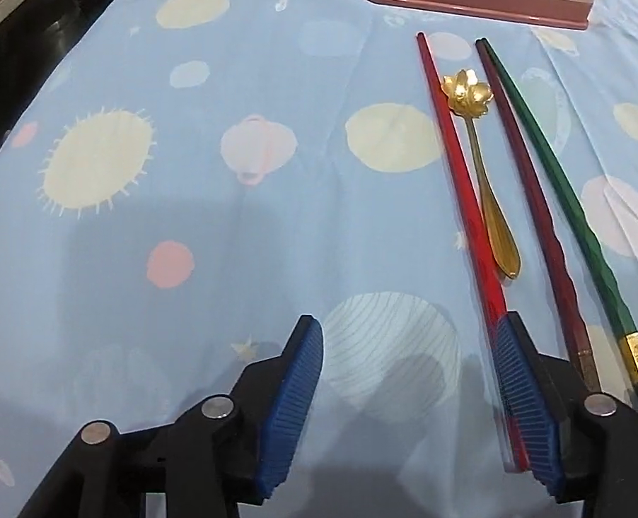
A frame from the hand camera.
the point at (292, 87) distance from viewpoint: 8.2 in
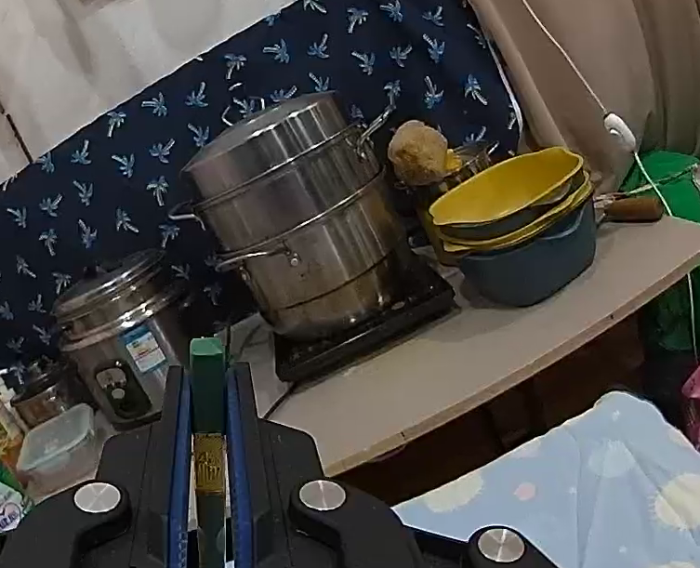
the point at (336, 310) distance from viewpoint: 32.7 in
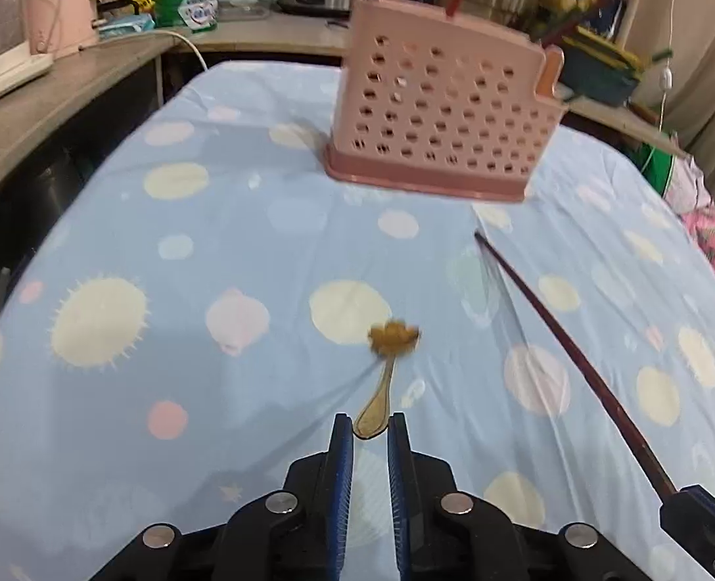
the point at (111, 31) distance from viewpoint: 21.2 in
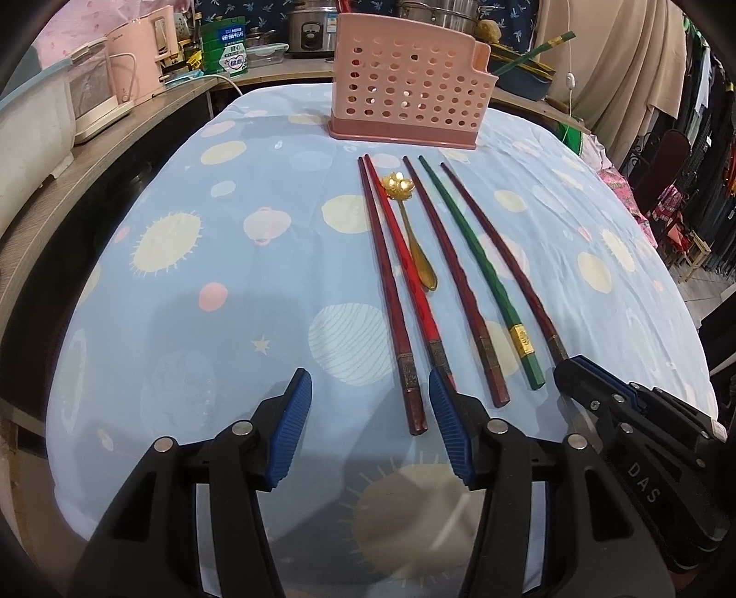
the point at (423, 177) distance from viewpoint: 9.5 in
